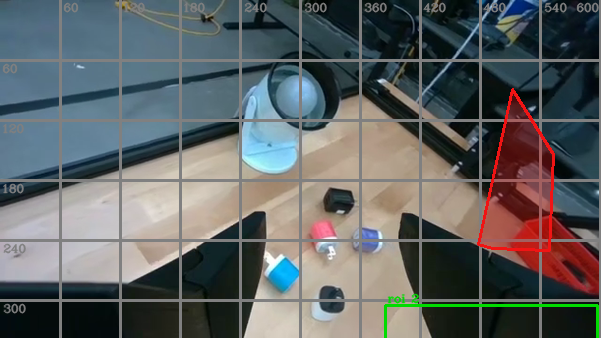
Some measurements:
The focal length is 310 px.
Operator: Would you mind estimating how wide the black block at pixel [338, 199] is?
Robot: Approx. 4.9 centimetres.
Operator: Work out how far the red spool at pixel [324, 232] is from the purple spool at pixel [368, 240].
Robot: Approx. 7.2 centimetres.
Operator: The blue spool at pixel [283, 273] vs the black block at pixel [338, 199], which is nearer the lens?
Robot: The blue spool.
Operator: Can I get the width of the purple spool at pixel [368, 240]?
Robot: Approx. 4.4 centimetres.
